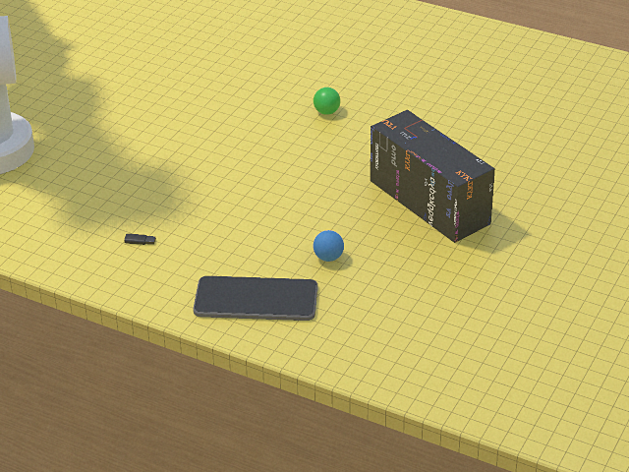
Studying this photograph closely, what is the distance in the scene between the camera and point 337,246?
77.68 inches

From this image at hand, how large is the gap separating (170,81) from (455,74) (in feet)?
1.406

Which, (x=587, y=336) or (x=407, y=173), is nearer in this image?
(x=587, y=336)

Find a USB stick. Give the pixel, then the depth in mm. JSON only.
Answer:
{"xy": [140, 239], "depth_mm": 2025}

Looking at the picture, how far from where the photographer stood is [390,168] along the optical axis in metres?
2.076

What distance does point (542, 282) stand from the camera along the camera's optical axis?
1.958 metres

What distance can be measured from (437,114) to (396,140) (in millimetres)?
228

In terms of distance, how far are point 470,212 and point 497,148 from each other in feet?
0.684

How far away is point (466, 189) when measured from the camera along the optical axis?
1979 millimetres

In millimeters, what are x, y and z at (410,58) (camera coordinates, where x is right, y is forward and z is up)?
(146, 2379, 271)

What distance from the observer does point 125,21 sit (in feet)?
8.125

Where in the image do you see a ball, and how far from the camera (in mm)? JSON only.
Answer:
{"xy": [326, 100], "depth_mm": 2233}

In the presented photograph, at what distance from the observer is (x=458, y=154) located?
2.019 meters

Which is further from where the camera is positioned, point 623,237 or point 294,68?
point 294,68

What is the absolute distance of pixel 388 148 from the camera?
2.061 metres

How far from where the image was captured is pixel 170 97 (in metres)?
2.301

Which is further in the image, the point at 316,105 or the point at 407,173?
the point at 316,105

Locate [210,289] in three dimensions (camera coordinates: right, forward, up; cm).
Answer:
(-12.9, 194.2, -6.7)

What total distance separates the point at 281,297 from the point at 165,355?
105.0cm
